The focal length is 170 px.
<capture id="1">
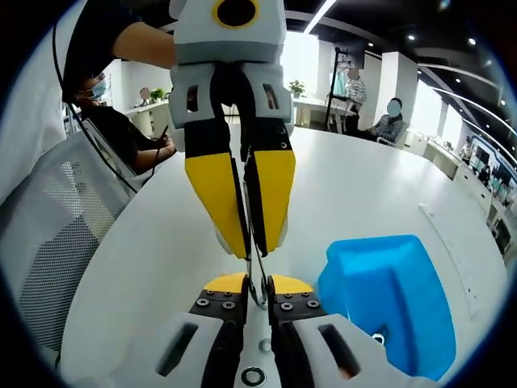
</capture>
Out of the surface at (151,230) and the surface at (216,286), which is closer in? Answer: The surface at (216,286) is nearer the lens.
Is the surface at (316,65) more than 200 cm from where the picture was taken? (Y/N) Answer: Y
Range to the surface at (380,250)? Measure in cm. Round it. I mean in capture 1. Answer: Somewhere near 13 cm.
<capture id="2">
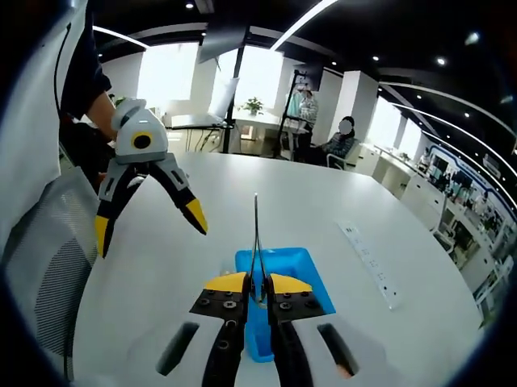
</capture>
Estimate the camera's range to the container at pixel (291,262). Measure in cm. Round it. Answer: I'd say 28 cm.
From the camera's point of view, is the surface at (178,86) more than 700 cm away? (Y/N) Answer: N
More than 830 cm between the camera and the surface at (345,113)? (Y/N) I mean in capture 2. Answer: N
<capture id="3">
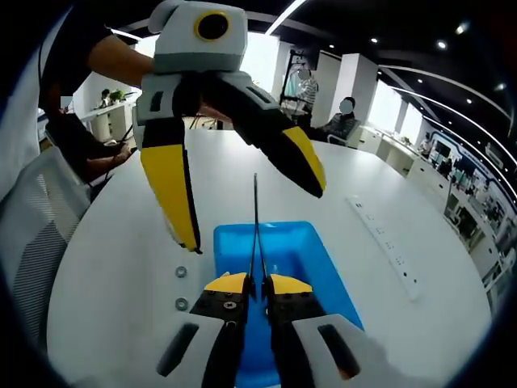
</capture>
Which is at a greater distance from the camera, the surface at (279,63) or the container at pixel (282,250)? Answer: The surface at (279,63), I'd say.
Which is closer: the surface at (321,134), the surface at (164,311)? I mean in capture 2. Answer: The surface at (164,311) is nearer.
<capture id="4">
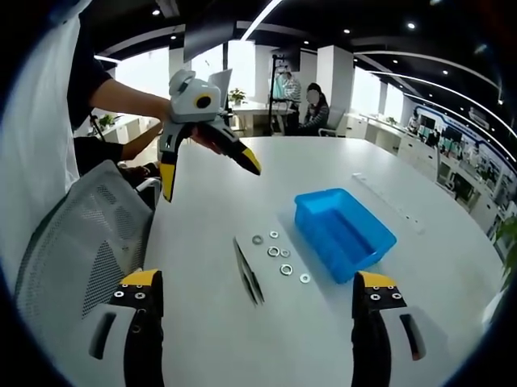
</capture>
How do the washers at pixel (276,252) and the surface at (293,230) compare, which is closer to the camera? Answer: The washers at pixel (276,252), I think.
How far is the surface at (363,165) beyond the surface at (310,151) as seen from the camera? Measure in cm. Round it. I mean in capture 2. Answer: The surface at (363,165) is 53 cm farther back.
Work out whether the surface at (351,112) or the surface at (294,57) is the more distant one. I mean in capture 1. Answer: The surface at (294,57), by depth.
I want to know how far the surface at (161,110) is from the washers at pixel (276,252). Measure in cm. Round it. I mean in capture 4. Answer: Best guess: 32 cm.
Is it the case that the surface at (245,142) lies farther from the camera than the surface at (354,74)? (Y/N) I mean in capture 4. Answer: N
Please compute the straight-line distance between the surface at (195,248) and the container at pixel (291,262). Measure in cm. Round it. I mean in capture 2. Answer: About 18 cm, straight-line.
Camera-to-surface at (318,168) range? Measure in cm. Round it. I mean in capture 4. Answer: Depth: 53 cm.
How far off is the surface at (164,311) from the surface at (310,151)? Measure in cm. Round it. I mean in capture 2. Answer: approx 238 cm
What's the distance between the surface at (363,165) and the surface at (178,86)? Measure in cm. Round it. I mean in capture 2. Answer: Best guess: 459 cm.
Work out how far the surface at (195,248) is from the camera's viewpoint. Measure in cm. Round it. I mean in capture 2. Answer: Depth: 29 cm.
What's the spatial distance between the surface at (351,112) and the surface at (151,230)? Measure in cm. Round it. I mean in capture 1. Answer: The distance is about 233 cm.
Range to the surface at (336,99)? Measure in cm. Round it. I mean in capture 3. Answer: 346 cm.
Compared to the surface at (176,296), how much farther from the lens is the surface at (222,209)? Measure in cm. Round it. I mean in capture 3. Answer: by 13 cm
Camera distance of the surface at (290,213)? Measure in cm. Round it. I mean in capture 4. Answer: I'd estimate 34 cm.
